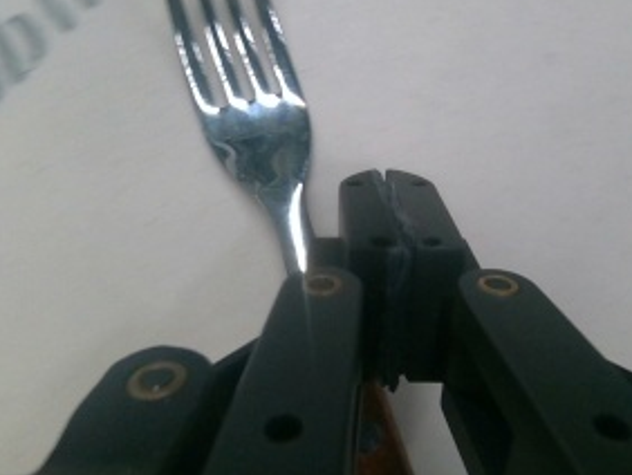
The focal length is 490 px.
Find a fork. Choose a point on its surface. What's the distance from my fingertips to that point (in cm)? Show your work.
Where the fingertips would meet: at (371, 239), depth ≈ 10.8 cm
Fork: at (245, 110), depth ≈ 11.3 cm
Forward = object depth - fingertip depth = 11.3 - 10.8 = 0.5 cm
Right of the fingertips ≈ -2.9 cm
Down from the fingertips ≈ -3.0 cm
Total distance = √(forward² + right² + down²) = √(0.5² + (-2.9)² + (-3.0)²) = 4.2 cm
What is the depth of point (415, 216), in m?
0.092
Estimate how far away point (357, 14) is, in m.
0.119
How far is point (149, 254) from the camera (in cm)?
10.6
